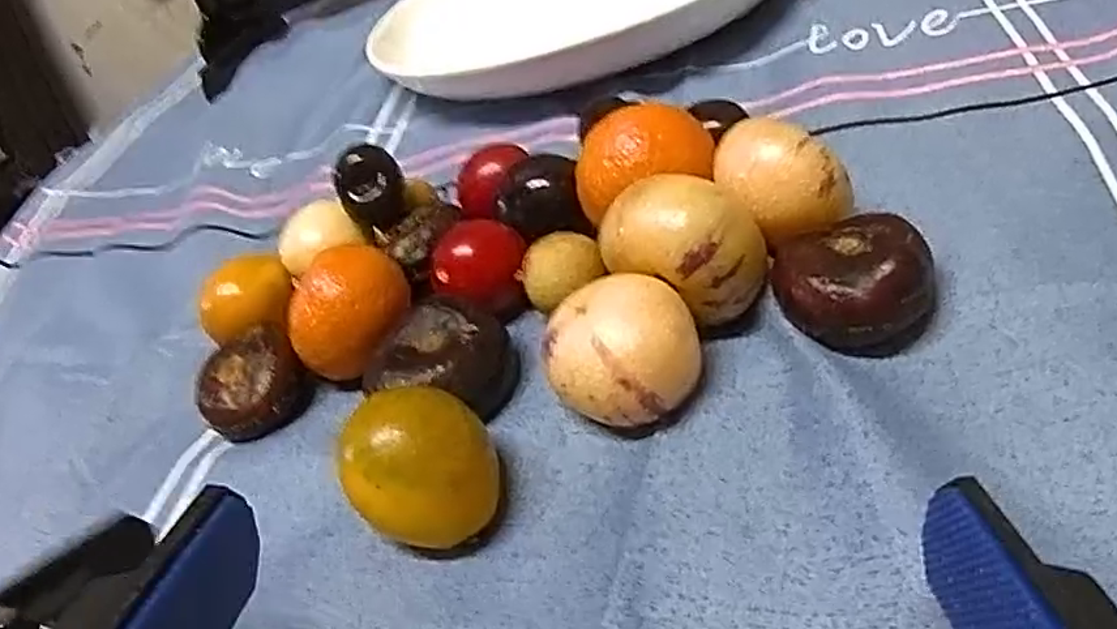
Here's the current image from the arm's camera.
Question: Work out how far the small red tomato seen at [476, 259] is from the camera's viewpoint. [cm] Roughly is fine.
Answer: 25

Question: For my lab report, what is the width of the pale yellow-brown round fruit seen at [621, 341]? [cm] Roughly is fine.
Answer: 4

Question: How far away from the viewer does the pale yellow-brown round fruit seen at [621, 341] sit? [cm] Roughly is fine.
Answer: 19

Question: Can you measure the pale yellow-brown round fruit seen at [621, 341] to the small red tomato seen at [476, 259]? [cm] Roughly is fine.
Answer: 8

